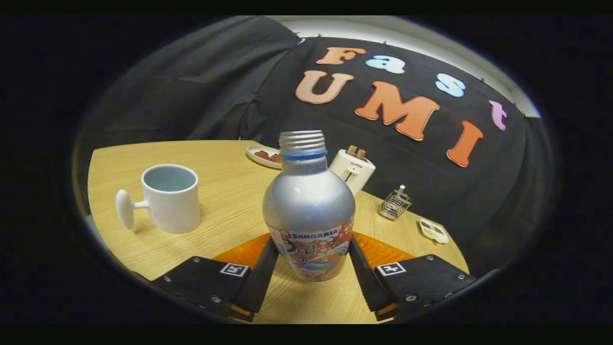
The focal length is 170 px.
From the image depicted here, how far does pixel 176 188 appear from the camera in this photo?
19.3 cm

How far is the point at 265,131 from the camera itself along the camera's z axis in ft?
3.365

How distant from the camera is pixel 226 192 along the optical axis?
330mm

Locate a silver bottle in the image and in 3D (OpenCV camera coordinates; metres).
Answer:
(308, 205), at (0.001, 0.022, 0.094)

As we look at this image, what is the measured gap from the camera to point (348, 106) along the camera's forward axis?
782 mm

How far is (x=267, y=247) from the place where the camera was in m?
0.113

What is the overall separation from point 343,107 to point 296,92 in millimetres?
311

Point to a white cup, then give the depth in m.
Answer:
[171,197], 0.133 m

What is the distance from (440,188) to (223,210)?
3.140ft

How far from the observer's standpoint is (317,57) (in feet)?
2.521

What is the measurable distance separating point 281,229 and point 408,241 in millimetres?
503

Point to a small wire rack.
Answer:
(394,204)

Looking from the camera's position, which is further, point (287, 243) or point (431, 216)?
point (431, 216)

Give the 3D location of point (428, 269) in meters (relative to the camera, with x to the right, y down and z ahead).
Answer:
(0.070, 0.064, 0.058)

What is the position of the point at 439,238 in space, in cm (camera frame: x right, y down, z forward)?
(55.6, 31.1, 46.3)

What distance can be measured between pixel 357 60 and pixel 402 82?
28.7 centimetres

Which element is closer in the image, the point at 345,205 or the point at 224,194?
the point at 345,205

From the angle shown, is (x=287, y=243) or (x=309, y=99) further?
(x=309, y=99)

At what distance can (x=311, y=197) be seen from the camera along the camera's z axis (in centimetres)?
9.6

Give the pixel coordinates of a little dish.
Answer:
(434, 231)

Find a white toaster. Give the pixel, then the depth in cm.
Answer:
[352, 170], 50.2 cm

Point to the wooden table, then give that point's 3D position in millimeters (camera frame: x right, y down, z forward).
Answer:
[224,190], at (-184, 45, 335)

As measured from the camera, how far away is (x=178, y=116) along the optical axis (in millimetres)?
557
